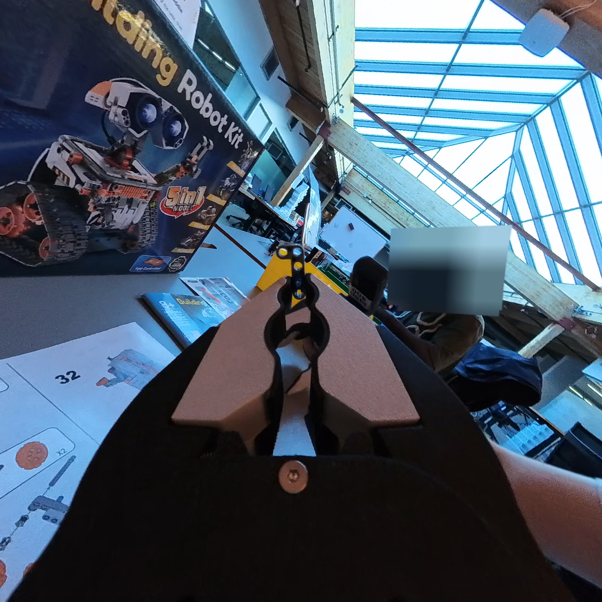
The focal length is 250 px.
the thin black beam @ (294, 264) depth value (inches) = 6
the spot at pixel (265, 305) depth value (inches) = 4
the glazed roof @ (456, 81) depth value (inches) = 183
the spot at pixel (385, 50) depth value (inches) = 186
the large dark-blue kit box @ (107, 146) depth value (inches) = 7
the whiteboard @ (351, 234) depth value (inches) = 153
